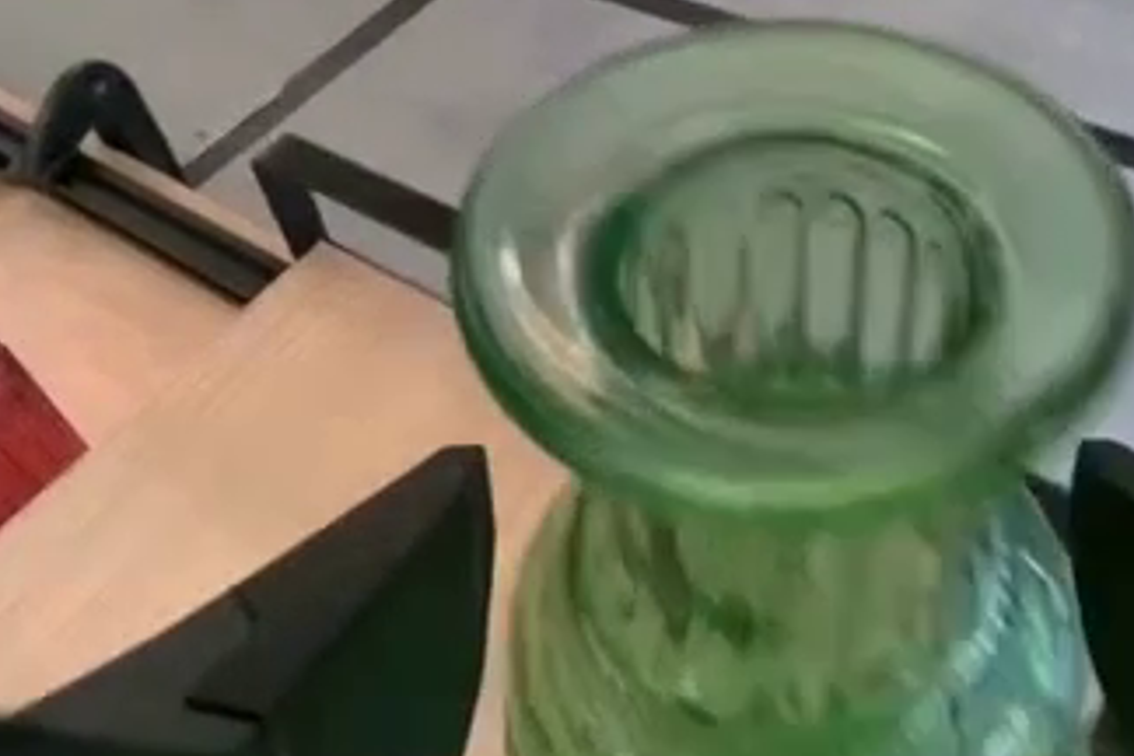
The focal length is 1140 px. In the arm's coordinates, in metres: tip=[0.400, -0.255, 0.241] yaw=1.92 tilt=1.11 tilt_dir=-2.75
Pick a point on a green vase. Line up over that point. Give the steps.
Green vase: pixel (796, 267)
Spot straight below the gripper: (765, 501)
Offset right in the picture ≈ 0.003 m
Offset up in the picture ≈ 0.001 m
Picture right, in the arm's axes = (cos(yaw), sin(yaw)) = (cos(1.92), sin(1.92)) = (-0.342, 0.940)
Picture up, in the arm's axes = (-sin(yaw), cos(yaw)) = (-0.940, -0.342)
Move = offset right · picture right + offset up · picture up = 0.003 · (-0.342, 0.940) + 0.001 · (-0.940, -0.342) = (-0.002, 0.002) m
New position = tip + move = (0.400, -0.255) + (-0.002, 0.002) = (0.398, -0.253) m
Length of the move = √((-0.002)² + 0.002²) = 0.003 m
Already lined up (within 0.02 m)? 0.003 < 0.02, so yes
